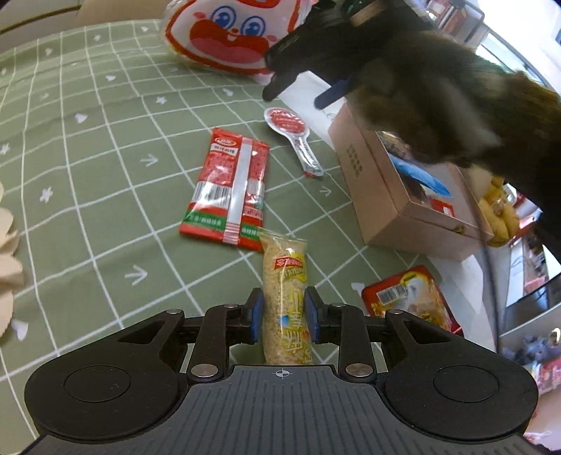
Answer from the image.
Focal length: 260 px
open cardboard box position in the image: (403, 196)
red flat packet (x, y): (410, 298)
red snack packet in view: 1
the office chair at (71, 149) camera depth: office chair not found
